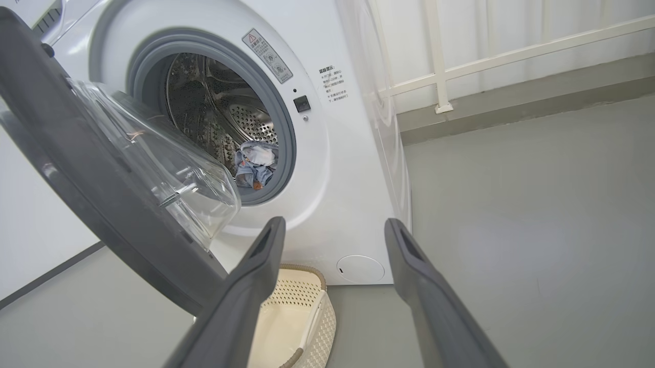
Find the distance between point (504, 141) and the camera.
0.843 meters
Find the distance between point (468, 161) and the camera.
0.821 meters
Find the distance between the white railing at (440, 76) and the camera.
0.970 meters
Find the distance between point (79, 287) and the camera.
1.092 meters
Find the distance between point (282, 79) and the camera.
0.355 meters
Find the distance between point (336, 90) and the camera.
0.329 meters
